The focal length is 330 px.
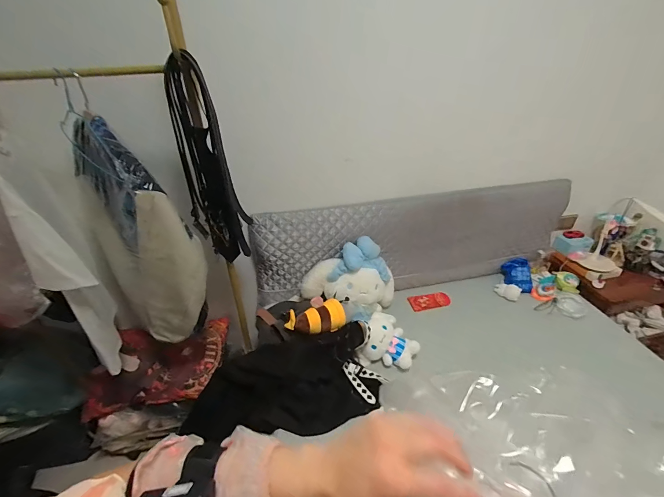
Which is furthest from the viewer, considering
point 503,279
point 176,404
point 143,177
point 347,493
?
point 503,279

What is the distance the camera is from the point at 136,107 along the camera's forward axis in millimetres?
941

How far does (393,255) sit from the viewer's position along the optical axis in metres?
1.523

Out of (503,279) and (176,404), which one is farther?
(503,279)

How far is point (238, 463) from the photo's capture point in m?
0.339

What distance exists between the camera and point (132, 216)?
2.754 feet

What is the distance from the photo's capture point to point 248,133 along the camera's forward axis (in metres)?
0.988

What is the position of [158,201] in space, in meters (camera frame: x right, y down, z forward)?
(-0.440, -0.120, 0.827)

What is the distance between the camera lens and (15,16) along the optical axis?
1.739 feet

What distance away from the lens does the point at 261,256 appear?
1.333 m

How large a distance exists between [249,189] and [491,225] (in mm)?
1235

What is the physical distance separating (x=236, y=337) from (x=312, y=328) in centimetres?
63.8

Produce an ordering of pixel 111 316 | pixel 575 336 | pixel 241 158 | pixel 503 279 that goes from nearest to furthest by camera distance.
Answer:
pixel 241 158, pixel 111 316, pixel 575 336, pixel 503 279

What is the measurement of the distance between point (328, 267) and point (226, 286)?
0.525m

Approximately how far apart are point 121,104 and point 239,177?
0.356 metres

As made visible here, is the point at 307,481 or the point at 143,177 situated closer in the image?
the point at 307,481

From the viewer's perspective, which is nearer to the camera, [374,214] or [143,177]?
[143,177]

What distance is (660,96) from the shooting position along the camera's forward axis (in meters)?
1.864

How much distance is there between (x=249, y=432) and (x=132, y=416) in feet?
4.173

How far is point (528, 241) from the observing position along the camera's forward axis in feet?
5.638

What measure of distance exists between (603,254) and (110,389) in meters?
2.451

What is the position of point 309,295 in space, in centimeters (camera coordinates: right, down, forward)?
(-9.7, 20.1, 139.8)

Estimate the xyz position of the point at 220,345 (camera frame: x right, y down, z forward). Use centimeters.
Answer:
(-48.0, 41.6, 140.3)
